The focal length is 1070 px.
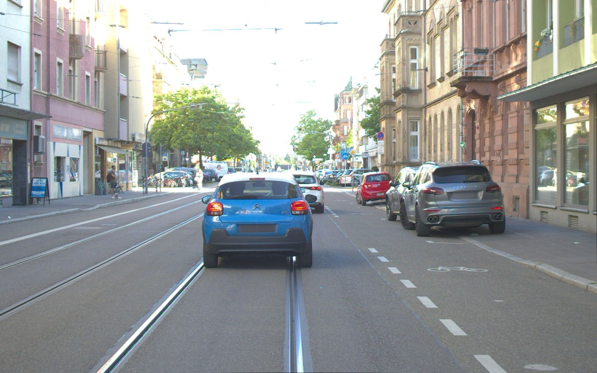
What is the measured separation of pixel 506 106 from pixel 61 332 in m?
26.5

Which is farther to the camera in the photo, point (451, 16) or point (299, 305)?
point (451, 16)

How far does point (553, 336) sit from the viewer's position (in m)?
9.93

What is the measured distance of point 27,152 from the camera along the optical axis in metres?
45.4

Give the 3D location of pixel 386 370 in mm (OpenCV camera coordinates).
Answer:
(688, 1428, 8142)

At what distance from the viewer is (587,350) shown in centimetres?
922

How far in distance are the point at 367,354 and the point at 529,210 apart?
2255 cm

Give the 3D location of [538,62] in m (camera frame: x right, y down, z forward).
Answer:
(6.70, -3.30, 29.46)

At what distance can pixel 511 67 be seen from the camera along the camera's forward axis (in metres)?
33.9

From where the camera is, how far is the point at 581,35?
2529 centimetres

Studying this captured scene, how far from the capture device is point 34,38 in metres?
44.7

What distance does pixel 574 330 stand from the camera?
10283mm

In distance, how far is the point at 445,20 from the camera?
4941cm

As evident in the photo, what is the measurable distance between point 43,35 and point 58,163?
257 inches

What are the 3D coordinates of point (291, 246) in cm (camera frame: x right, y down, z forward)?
(-7, 92, 1558)

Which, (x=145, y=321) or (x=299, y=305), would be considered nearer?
(x=145, y=321)

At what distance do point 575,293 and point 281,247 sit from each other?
4333mm

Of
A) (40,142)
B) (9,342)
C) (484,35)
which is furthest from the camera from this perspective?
(40,142)

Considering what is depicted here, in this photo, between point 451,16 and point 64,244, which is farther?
point 451,16

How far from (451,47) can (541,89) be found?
914 inches

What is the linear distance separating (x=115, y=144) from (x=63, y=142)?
13571mm

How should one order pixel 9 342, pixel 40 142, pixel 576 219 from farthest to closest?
pixel 40 142
pixel 576 219
pixel 9 342

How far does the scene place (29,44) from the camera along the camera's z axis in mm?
43994
